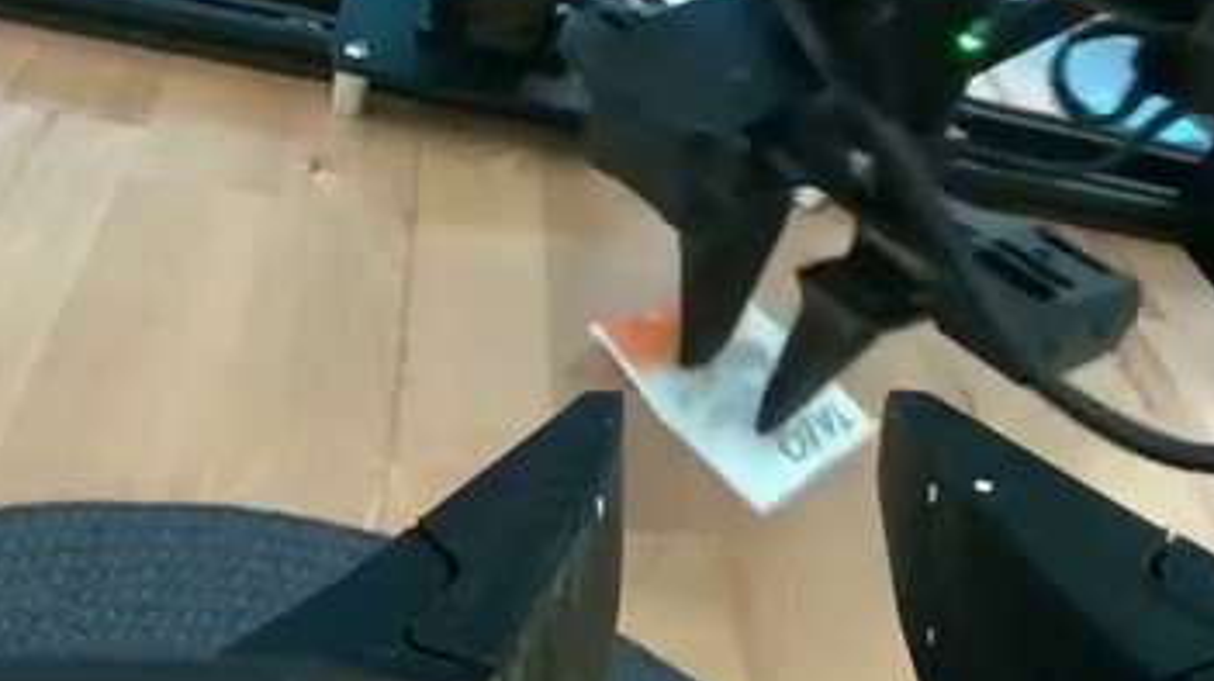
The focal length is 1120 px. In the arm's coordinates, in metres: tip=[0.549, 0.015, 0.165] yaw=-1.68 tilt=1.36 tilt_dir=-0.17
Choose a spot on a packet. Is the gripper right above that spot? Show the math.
Packet: pixel (786, 447)
Going straight down, the gripper lands: below the image
Gap right in the image ≈ 0.078 m
Gap up in the image ≈ 0.183 m
Image right, in the arm's axes = (cos(yaw), sin(yaw)) = (cos(-1.68), sin(-1.68)) = (-0.109, -0.994)
Image up, in the arm's axes = (-sin(yaw), cos(yaw)) = (0.994, -0.109)
Move = gap right * image right + gap up * image up = 0.078 * (-0.109, -0.994) + 0.183 * (0.994, -0.109) = (0.173, -0.097) m
New position = tip + move = (0.549, 0.015) + (0.173, -0.097) = (0.722, -0.082) m
Length of the move = sqrt(0.173^2 + (-0.097)^2) = 0.198 m
Lined up (within 0.02 m)? 0.198 >= 0.02, so no
